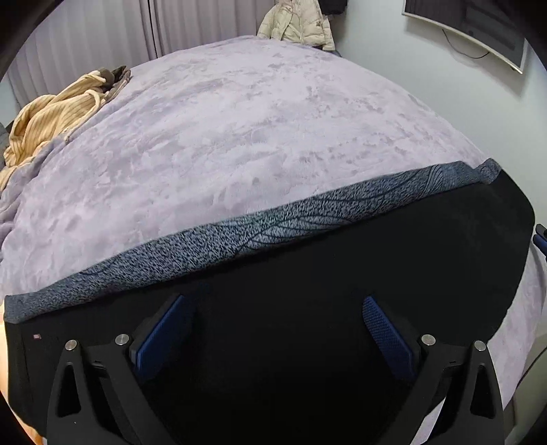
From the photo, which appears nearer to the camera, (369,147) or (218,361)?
(218,361)

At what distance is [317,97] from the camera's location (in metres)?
0.276

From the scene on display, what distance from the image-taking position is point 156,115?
27.6 cm

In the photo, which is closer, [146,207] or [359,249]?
[359,249]

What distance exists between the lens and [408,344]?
6.2cm

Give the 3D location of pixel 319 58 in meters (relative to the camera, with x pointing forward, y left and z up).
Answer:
(0.484, -0.138, 0.553)

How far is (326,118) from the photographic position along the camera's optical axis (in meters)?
0.244

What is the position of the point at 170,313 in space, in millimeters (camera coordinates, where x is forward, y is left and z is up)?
(88, 50, -38)

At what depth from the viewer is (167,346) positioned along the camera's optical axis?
0.079 metres

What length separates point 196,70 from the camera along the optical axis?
450mm

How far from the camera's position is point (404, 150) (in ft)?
0.678

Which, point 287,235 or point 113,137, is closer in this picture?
point 287,235

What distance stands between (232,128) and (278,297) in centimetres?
21.3

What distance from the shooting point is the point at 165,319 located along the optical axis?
8.3cm

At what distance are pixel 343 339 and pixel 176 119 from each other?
0.337 meters

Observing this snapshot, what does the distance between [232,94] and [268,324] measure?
1.155 feet

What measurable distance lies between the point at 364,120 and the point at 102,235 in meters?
0.351

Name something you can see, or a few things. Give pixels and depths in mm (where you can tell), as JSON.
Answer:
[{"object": "lilac bed", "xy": [239, 136], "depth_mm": 226}, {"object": "yellow ribbed garment", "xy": [51, 119]}, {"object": "screen", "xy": [479, 24]}]
